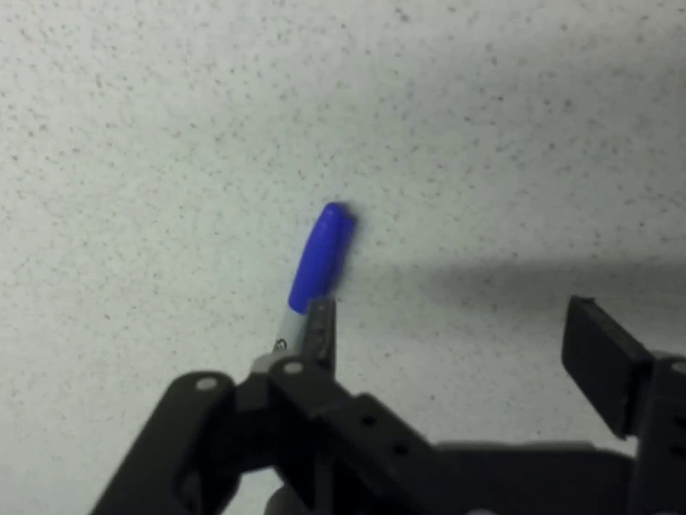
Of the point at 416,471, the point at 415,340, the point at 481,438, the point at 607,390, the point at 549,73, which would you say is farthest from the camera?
the point at 481,438

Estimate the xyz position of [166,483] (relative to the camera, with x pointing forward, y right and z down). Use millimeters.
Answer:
(86, -29, 37)

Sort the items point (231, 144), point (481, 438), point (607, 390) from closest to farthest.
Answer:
point (607, 390)
point (231, 144)
point (481, 438)

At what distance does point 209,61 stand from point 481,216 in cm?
11.0

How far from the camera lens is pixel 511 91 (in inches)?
6.65

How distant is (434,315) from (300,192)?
3.08 inches

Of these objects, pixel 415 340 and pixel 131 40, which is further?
pixel 415 340

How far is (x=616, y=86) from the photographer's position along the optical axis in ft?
0.54

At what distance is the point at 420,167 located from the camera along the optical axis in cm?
18.8

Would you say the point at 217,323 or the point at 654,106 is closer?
the point at 654,106

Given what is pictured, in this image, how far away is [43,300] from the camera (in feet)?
0.82

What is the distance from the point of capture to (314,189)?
198 millimetres

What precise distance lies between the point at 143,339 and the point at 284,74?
5.85 inches

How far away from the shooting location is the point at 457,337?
228mm

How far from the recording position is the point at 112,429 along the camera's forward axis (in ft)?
0.97

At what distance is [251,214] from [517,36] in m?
0.11

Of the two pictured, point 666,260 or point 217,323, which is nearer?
point 666,260

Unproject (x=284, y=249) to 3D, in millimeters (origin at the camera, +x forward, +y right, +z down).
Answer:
(215, -24, -3)

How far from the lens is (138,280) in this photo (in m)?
0.23

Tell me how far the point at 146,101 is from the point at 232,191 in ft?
0.14

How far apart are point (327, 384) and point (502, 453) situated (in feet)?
0.12

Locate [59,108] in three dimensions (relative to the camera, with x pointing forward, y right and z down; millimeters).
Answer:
(194, -104, -55)

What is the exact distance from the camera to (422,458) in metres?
0.08
